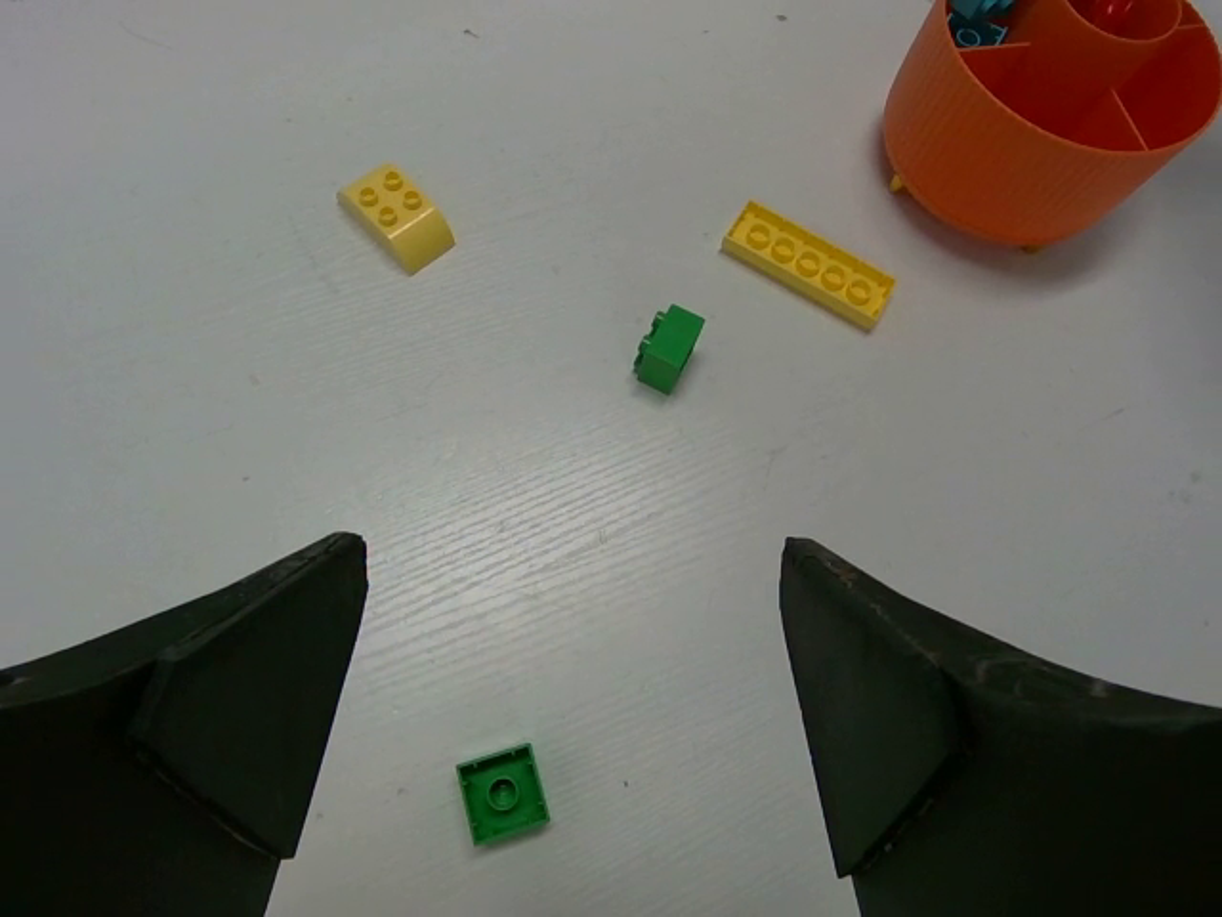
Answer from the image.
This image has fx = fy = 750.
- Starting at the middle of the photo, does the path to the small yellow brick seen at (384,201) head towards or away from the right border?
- away from
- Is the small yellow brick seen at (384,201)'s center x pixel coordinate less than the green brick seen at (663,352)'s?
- yes
